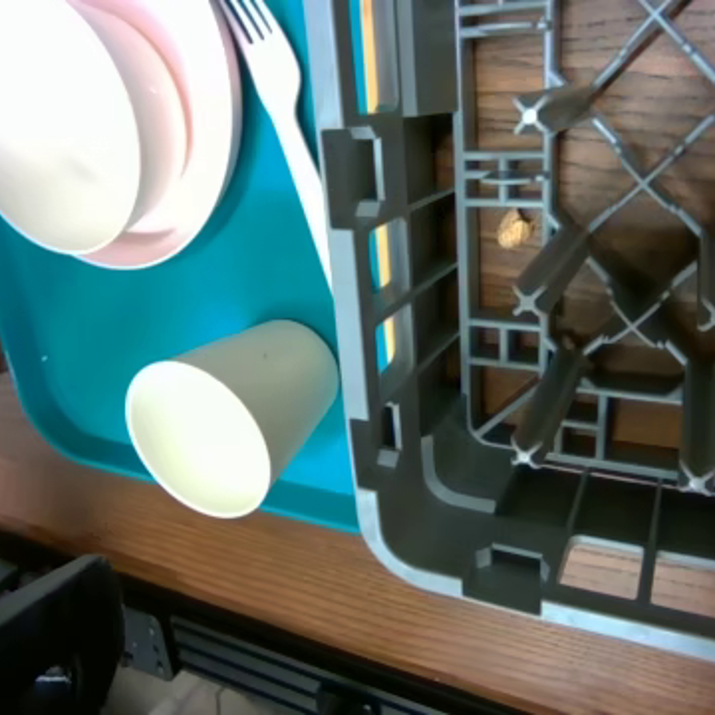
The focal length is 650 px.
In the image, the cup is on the left.
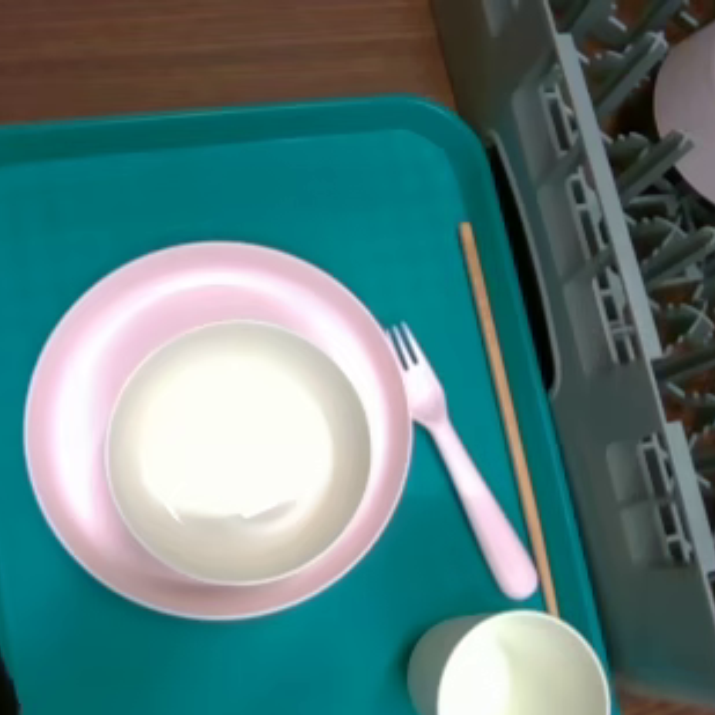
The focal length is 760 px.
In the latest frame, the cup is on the right.
